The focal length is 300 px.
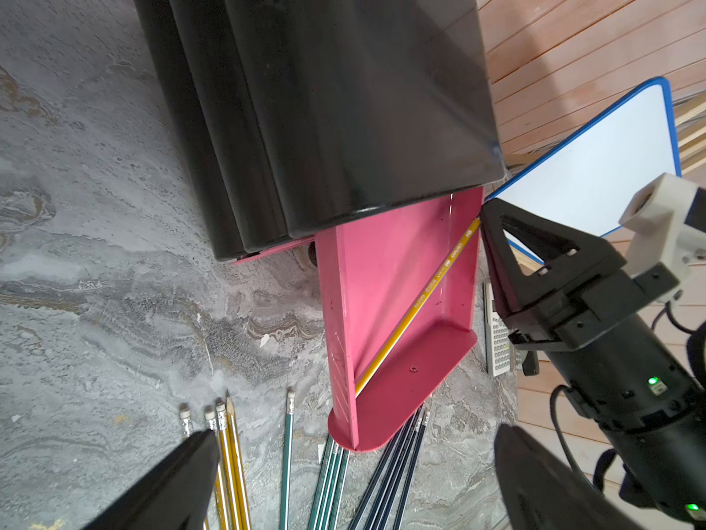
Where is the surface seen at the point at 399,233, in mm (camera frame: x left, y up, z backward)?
(-35, 22, -227)

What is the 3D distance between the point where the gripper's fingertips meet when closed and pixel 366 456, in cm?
30.2

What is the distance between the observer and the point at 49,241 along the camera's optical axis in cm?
19.2

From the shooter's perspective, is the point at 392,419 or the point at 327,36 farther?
the point at 392,419

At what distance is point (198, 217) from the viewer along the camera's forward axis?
0.251 m

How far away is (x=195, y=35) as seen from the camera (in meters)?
0.173

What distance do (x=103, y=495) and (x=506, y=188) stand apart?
45.9 centimetres

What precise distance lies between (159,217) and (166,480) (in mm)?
213

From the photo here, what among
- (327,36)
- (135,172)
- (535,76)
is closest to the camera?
(327,36)

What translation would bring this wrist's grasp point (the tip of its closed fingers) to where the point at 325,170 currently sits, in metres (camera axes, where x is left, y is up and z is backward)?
(0.013, 0.092, -0.039)

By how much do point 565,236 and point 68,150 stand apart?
1.086 feet

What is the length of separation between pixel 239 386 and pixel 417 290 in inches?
6.88

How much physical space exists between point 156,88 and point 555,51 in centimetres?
55.3

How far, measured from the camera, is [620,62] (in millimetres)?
479

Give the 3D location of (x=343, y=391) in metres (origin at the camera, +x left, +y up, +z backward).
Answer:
(0.006, -0.074, -0.183)

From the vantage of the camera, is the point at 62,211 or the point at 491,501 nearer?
the point at 62,211

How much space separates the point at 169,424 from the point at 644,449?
0.308 m

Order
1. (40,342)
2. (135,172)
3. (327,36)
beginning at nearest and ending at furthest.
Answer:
(327,36), (40,342), (135,172)

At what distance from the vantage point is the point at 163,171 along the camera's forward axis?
238 mm

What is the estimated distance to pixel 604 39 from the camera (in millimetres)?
442

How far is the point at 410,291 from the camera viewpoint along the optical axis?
248 mm

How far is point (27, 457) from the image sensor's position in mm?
177

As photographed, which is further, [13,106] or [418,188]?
[13,106]

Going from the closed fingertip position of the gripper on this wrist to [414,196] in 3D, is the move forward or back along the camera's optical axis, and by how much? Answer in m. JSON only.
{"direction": "forward", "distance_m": 0.053}

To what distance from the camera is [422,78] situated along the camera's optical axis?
161mm

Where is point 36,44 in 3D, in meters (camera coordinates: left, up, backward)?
(0.205, 0.134, -0.197)

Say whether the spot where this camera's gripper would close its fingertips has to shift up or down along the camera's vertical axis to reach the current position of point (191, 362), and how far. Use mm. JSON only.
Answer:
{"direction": "down", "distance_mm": 21}
